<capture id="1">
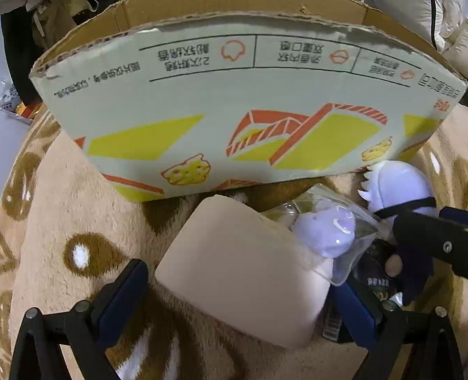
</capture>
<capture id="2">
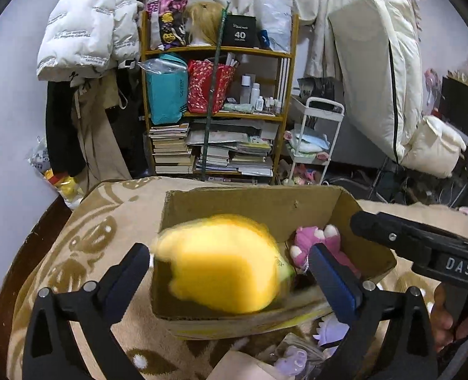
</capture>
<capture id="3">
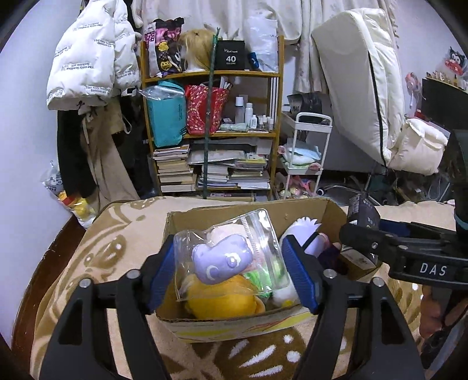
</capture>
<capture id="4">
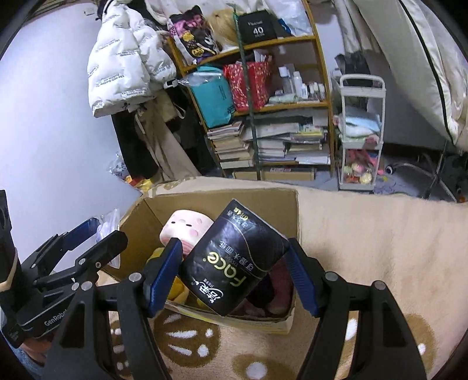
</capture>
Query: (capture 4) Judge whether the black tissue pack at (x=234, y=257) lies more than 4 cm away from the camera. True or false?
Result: true
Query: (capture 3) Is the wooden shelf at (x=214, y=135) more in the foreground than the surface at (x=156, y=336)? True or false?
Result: false
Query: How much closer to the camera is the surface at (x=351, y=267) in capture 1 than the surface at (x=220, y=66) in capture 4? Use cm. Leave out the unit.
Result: 64.1
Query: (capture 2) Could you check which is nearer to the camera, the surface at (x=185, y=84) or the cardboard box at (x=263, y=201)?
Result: cardboard box at (x=263, y=201)
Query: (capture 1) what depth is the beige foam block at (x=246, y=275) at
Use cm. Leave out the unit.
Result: 7.9
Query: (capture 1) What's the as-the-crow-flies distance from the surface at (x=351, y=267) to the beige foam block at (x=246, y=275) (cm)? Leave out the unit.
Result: 5.1
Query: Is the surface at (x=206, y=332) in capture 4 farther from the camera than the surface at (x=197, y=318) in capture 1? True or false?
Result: true
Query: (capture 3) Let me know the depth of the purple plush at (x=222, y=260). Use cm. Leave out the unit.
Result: 10.0
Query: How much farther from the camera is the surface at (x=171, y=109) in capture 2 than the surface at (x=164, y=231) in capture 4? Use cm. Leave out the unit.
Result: 53.7
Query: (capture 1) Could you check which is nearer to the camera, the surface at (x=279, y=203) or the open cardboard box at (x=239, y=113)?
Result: open cardboard box at (x=239, y=113)
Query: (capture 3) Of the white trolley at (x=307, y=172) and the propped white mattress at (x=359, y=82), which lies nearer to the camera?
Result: propped white mattress
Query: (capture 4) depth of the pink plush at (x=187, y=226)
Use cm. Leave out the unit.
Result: 23.3
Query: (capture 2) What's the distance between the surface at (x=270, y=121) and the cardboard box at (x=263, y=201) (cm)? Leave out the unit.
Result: 79.6
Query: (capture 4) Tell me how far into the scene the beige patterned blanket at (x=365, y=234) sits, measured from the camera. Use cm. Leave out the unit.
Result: 22.4
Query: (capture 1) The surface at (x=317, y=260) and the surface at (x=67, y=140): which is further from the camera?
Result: surface at (x=67, y=140)
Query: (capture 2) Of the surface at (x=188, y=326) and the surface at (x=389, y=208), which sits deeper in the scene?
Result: surface at (x=389, y=208)
